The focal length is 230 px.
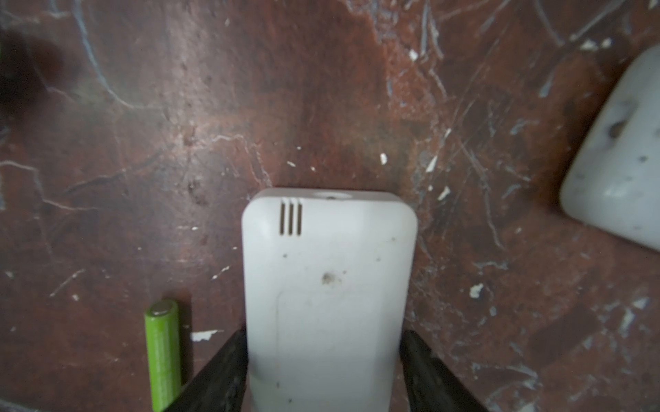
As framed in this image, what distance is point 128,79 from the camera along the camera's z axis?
0.07 meters

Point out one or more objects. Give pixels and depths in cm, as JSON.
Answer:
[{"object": "counter", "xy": [214, 117], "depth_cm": 7.6}]

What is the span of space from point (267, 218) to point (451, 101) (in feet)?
0.23

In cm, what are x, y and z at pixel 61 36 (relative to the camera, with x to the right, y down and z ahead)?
(-7.7, -4.8, 6.9)

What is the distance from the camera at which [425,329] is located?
0.10m

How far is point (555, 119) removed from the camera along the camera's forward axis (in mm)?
79

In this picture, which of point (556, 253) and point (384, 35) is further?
point (556, 253)

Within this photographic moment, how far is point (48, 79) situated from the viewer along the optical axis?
0.07m

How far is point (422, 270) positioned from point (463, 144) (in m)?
0.05

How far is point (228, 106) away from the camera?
2.96 inches

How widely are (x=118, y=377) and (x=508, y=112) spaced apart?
18.2cm

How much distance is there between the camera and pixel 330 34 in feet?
0.23

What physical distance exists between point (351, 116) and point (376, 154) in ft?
0.05

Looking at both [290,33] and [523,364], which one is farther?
[523,364]

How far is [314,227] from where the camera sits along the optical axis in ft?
0.22

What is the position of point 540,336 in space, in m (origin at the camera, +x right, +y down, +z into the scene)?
(0.096, 0.053, 0.101)

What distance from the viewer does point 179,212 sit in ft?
0.27
